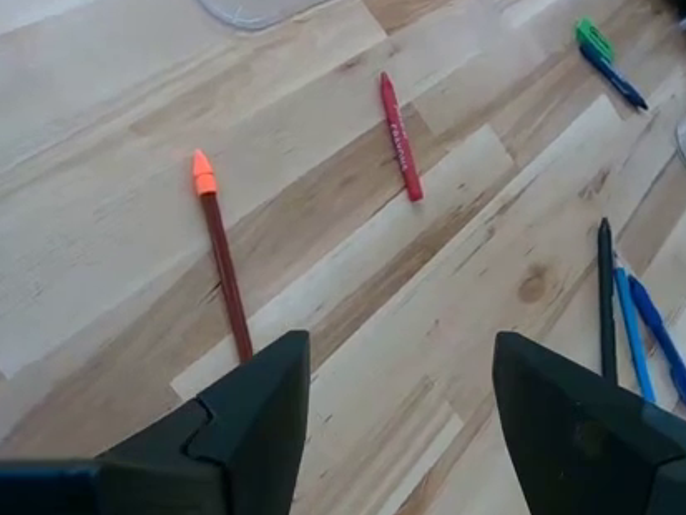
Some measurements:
Need depth of the point at (x=653, y=213) from the camera. Give it in m. Tell me briefly. Answer: Depth: 0.452 metres.
Locate a pencil with one point. Answer: (x=221, y=253)
I'd like the distance from the camera to the point at (x=396, y=271). Give it in m. Tell me briefly. Answer: Maybe 0.325 metres.
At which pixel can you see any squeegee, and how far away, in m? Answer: I can't find the squeegee in this picture.
Okay, the crayon near (x=399, y=133) versus the point at (x=75, y=221): which one's closer to the camera? Tell me briefly. Answer: the point at (x=75, y=221)
